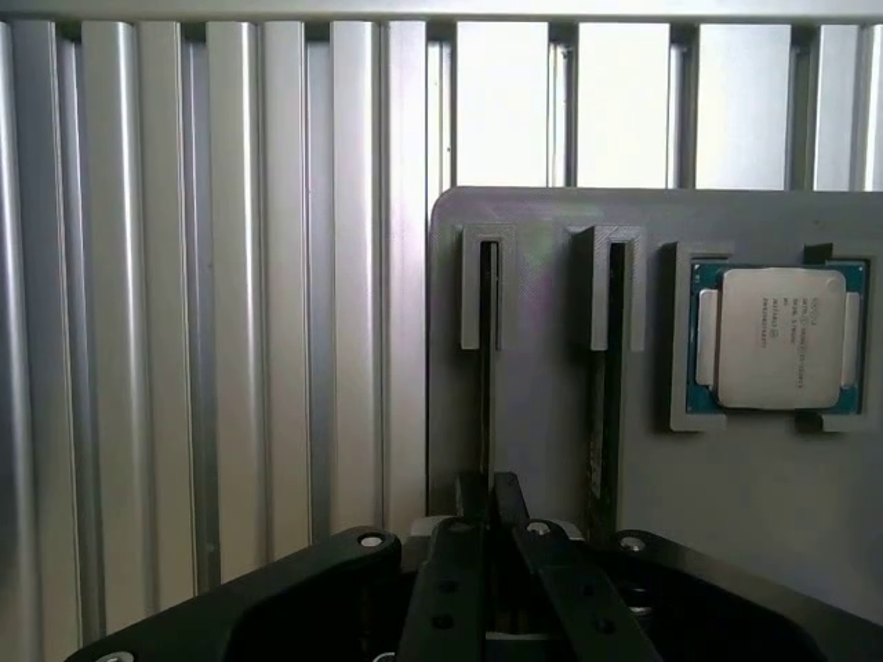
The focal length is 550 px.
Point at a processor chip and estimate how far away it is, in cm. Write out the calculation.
Position in the image: (780, 337)
Endpoints: (777, 408), (785, 268)
Span in the image = √((785 − 777)² + (408 − 268)²) = 140 px
Physical span ≈ 4.2 cm
Depth = focal length × physical span ÷ span in the image = 550 × 4.2 ÷ 140 = 16.5 cm
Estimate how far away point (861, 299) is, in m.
0.163
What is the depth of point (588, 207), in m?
0.172
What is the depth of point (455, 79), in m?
0.177
